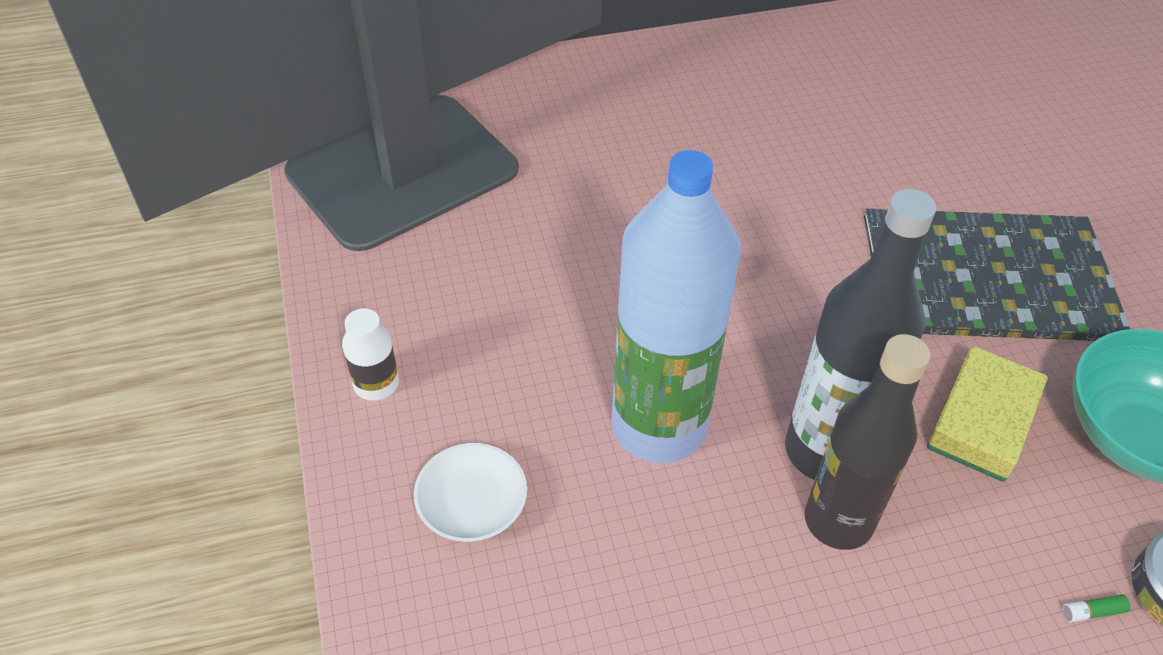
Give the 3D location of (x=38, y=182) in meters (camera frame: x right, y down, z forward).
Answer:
(-1.067, -0.285, 2.068)

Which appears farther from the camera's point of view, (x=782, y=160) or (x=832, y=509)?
(x=782, y=160)

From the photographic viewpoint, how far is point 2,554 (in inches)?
61.54

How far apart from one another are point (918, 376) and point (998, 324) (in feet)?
1.15

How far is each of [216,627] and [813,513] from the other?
98.4 cm

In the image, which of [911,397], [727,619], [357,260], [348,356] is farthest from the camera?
[357,260]

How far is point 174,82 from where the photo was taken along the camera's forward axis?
0.92 metres

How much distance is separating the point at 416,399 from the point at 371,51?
1.087ft

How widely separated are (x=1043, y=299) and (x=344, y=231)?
0.71 m

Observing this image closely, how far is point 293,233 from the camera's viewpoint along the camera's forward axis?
3.621ft

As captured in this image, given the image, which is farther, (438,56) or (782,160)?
(782,160)

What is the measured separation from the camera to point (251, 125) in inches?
39.29

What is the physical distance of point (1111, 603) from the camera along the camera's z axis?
83.7 cm

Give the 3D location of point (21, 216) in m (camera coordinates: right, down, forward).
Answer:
(-1.070, -0.212, 2.008)

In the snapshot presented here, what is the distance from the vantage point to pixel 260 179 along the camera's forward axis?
81.98 inches

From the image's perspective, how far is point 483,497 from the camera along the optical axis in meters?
0.90

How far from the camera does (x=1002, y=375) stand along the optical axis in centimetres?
95.7
